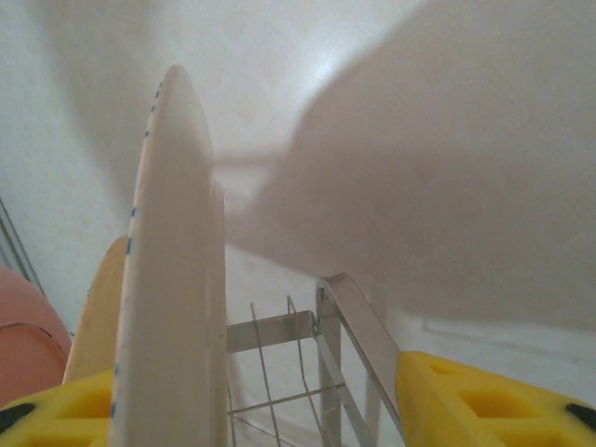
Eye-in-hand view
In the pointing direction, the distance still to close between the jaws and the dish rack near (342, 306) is 12.5 cm.
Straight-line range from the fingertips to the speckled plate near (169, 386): 4.3 cm.
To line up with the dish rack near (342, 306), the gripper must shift right.
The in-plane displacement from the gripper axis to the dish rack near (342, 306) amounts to 2.7 cm right and 7.5 cm down.
